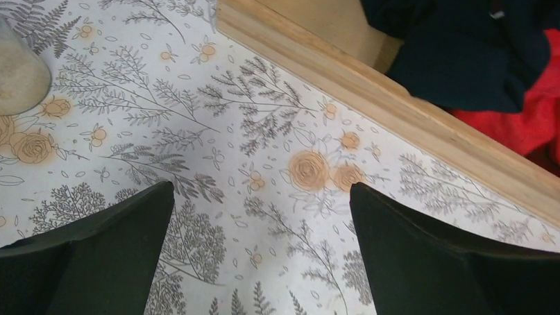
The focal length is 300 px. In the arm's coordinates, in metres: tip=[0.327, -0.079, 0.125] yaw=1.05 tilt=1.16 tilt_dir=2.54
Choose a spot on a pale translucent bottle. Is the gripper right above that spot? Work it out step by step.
Pale translucent bottle: at (11, 75)
Going straight down, the gripper lands at: (237, 210)
Gap right in the picture ≈ -0.176 m
Gap up in the picture ≈ 0.092 m
Picture right, in the arm's axes = (cos(yaw), sin(yaw)) = (cos(1.05), sin(1.05)) = (0.498, 0.867)
Picture up, in the arm's axes = (-sin(yaw), cos(yaw)) = (-0.867, 0.498)
Move = gap right × picture right + gap up × picture up = -0.176 × (0.498, 0.867) + 0.092 × (-0.867, 0.498) = (-0.167, -0.107) m
Goal = tip + move = (0.327, -0.079) + (-0.167, -0.107) = (0.160, -0.186) m
Distance to move = √((-0.167)² + (-0.107)²) = 0.198 m
Lined up (within 0.02 m)? 0.198 ≥ 0.02, so no
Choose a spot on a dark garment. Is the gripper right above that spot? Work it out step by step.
Dark garment: at (472, 57)
Going straight down, the gripper lands at: (237, 210)
Gap right in the picture ≈ 0.184 m
Gap up in the picture ≈ 0.122 m
Picture right, in the arm's axes = (cos(yaw), sin(yaw)) = (cos(1.05), sin(1.05)) = (0.498, 0.867)
Picture up, in the arm's axes = (-sin(yaw), cos(yaw)) = (-0.867, 0.498)
Move = gap right × picture right + gap up × picture up = 0.184 × (0.498, 0.867) + 0.122 × (-0.867, 0.498) = (-0.014, 0.220) m
Goal = tip + move = (0.327, -0.079) + (-0.014, 0.220) = (0.313, 0.141) m
Distance to move = √((-0.014)² + 0.220²) = 0.220 m
Lined up (within 0.02 m)? 0.220 ≥ 0.02, so no
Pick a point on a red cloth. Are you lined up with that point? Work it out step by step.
Red cloth: at (526, 131)
Going straight down, the gripper lands at: (237, 210)
Gap right in the picture ≈ 0.287 m
Gap up in the picture ≈ 0.081 m
Picture right, in the arm's axes = (cos(yaw), sin(yaw)) = (cos(1.05), sin(1.05)) = (0.498, 0.867)
Picture up, in the arm's axes = (-sin(yaw), cos(yaw)) = (-0.867, 0.498)
Move = gap right × picture right + gap up × picture up = 0.287 × (0.498, 0.867) + 0.081 × (-0.867, 0.498) = (0.073, 0.289) m
Goal = tip + move = (0.327, -0.079) + (0.073, 0.289) = (0.400, 0.210) m
Distance to move = √(0.073² + 0.289²) = 0.298 m
Lined up (within 0.02 m)? 0.298 ≥ 0.02, so no
